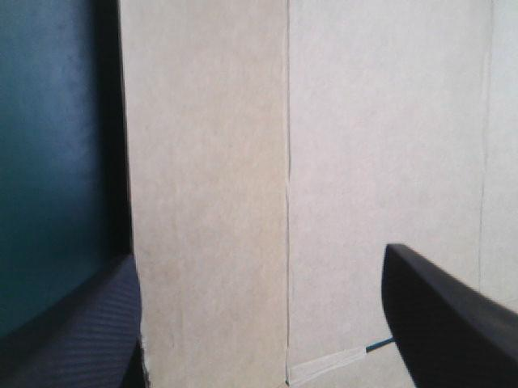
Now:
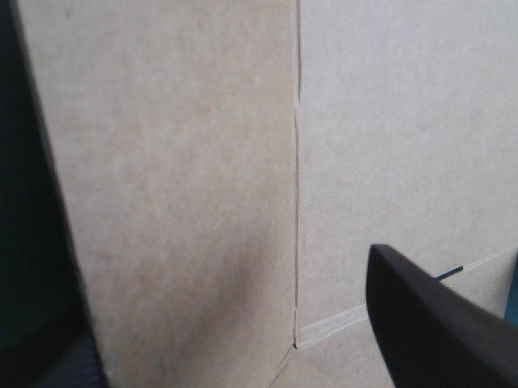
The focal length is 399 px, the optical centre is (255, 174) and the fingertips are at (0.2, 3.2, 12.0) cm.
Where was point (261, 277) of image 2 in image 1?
[253, 306]
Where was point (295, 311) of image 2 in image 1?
[287, 350]
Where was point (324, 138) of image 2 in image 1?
[307, 208]
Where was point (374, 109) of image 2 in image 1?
[343, 188]
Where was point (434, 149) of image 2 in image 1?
[392, 220]
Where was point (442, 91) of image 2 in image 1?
[394, 177]
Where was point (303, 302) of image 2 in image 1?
[293, 343]
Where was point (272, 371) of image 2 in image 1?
out of view
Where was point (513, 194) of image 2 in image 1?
[464, 262]
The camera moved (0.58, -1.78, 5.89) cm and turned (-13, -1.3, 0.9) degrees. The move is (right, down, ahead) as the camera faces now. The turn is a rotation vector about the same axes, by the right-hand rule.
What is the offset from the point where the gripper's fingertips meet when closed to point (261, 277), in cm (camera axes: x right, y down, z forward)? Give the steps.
Same point in image 1: (253, 306)
Lens distortion: small
Without the rotation = (253, 306) rotated by (13, 1.3, -0.9) degrees = (263, 211)
Disparity in y = 211 - 277 = -66 px
Pixels from centre = 211 - 174 = 37 px
Depth = (focal length * move down - pixels from centre * move ahead) / disparity = (399 * (-1.78) - 37 * 5.89) / (-66) = (-710.22 - 217.93) / (-66) = -928.15 / (-66) = 14.1 cm
Right of the camera = (x - centre x) * depth / focal length = (261 - 255) * 14.1 / 399 = 0.2 cm
Down from the camera = (y - centre y) * depth / focal length = (277 - 174) * 14.1 / 399 = 3.6 cm
Offset = (right, down, depth) - fingertips = (0.2, 3.6, 14.1) - (0.2, 3.2, 12.0) = (0.0, 0.4, 2.1) cm
Between the fingers? no
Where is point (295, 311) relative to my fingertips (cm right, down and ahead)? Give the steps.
Same point in image 1: (287, 350)
Lens distortion: small
Without the rotation = (287, 350) rotated by (13, 1.3, -0.9) degrees = (296, 250)
Disparity in y = 250 - 311 = -61 px
Pixels from centre = 250 - 174 = 76 px
Depth = (focal length * move down - pixels from centre * move ahead) / disparity = (399 * (-1.78) - 76 * 5.89) / (-61) = (-710.22 - 447.64) / (-61) = -1157.86 / (-61) = 19.0 cm
Right of the camera = (x - centre x) * depth / focal length = (295 - 255) * 19.0 / 399 = 1.9 cm
Down from the camera = (y - centre y) * depth / focal length = (311 - 174) * 19.0 / 399 = 6.5 cm
Offset = (right, down, depth) - fingertips = (1.9, 6.5, 19.0) - (0.2, 3.2, 12.0) = (1.7, 3.3, 7.0) cm
Between the fingers? no
